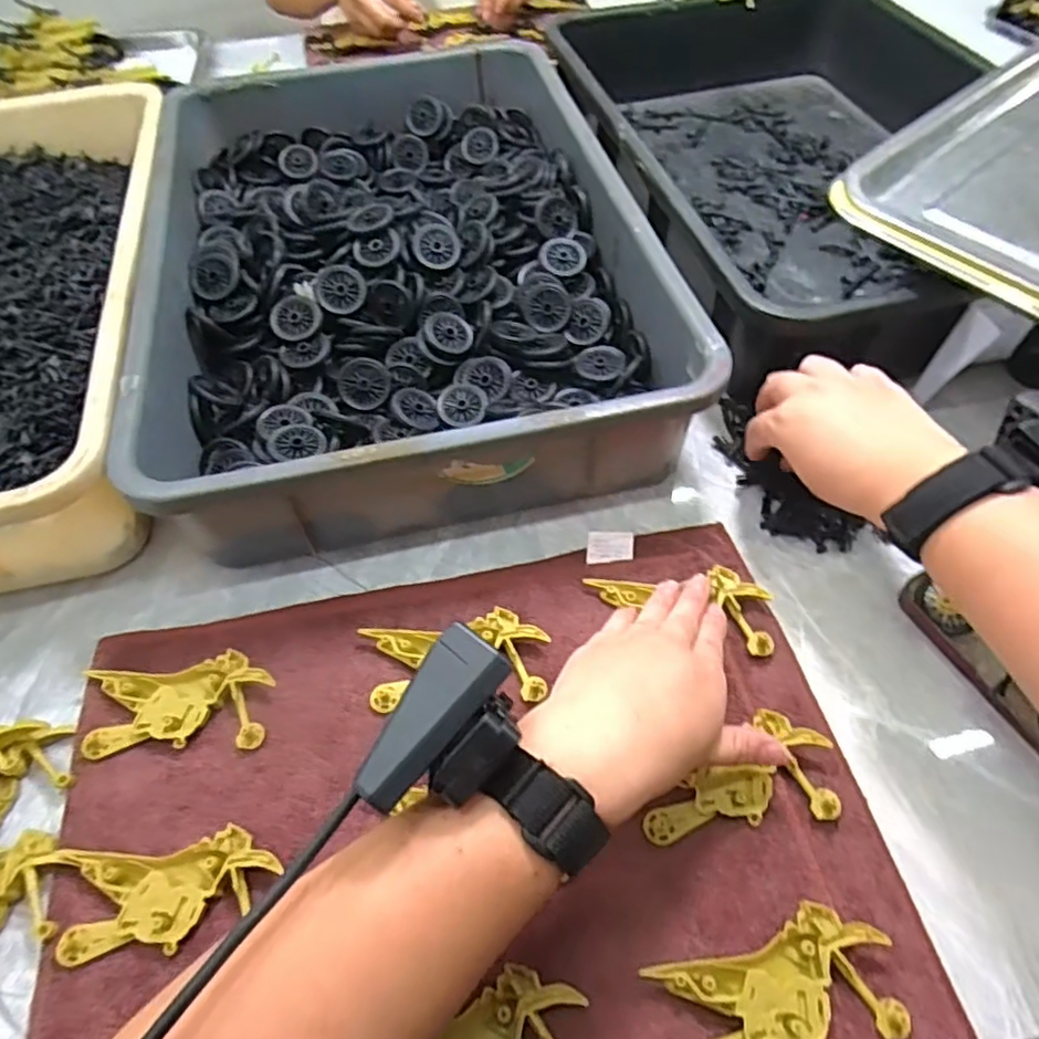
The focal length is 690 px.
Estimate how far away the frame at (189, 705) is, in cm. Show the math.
Edges: (80, 744), (266, 732)
Real size ≈ 10.4 cm
Apparent size = √((266 − 80)² + (744 − 732)²) = 186 px
Depth = focal length × real size / apparent size = 690 × 10.4 / 186 = 38.6 cm
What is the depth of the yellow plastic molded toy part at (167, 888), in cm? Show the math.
Edges: (54, 958), (281, 865)
Real size ≈ 11.8 cm
Apparent size = √((281 − 54)² + (958 − 865)²) = 245 px
Depth = focal length × real size / apparent size = 690 × 11.8 / 245 = 33.2 cm
